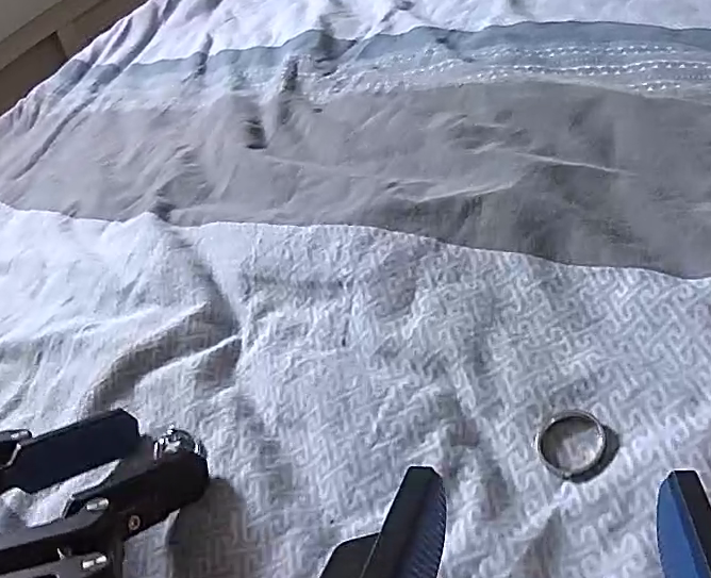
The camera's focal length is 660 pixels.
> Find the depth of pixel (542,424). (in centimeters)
Pixel (542,424) lies at roughly 18.4 cm from the camera.
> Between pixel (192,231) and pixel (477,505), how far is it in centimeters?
The actual distance between pixel (477,505) and pixel (192,231) is close to 23.4 cm.
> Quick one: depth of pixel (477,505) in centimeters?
The camera sees pixel (477,505) at a depth of 17.5 cm.
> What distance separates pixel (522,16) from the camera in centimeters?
The camera is separated from pixel (522,16) by 45.5 cm.
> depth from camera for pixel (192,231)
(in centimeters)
Pixel (192,231) has a depth from the camera of 35.2 cm.
